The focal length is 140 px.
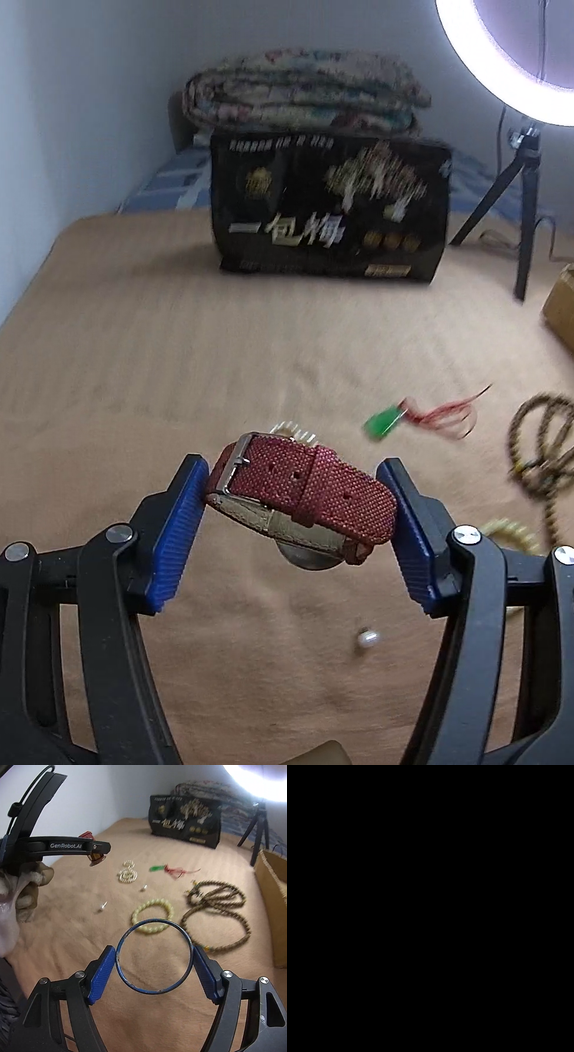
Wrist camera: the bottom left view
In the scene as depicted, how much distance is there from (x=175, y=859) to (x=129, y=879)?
0.121 metres

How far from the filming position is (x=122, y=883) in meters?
0.259

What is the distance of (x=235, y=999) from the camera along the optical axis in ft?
0.141

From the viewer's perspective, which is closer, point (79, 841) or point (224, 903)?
point (79, 841)

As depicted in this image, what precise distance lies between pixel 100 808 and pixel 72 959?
609 millimetres

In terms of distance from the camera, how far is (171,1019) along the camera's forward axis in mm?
107

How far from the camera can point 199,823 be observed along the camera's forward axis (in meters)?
0.308

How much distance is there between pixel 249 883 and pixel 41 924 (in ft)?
1.462

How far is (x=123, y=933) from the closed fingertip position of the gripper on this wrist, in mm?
71

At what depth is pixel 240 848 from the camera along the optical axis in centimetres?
33.5

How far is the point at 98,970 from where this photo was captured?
7.7 cm

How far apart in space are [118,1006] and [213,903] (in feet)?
0.644

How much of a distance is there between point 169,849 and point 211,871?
13.4cm

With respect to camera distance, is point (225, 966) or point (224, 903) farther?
point (224, 903)

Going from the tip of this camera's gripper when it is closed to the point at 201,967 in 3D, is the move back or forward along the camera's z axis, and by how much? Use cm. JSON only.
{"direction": "back", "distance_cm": 4.5}

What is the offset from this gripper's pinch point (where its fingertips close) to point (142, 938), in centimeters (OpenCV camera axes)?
(-1.2, 0.0, 5.0)

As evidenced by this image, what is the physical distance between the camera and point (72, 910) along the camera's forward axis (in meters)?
0.231

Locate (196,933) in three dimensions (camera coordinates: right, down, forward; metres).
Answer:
(0.070, 0.034, 0.169)

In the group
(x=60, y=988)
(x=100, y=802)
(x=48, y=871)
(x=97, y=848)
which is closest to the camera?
(x=60, y=988)

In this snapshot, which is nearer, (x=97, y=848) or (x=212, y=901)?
(x=97, y=848)

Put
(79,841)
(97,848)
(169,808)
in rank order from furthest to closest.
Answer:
1. (169,808)
2. (97,848)
3. (79,841)

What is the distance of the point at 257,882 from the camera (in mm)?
219

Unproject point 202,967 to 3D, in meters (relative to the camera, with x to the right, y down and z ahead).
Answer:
(0.040, 0.040, 0.080)

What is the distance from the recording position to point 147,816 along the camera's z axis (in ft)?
2.470

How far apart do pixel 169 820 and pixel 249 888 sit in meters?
0.308

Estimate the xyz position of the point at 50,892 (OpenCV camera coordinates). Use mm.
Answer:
(-238, -42, 286)

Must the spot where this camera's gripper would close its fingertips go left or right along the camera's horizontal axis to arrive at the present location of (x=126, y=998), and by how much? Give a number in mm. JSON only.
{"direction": "left", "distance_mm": 32}
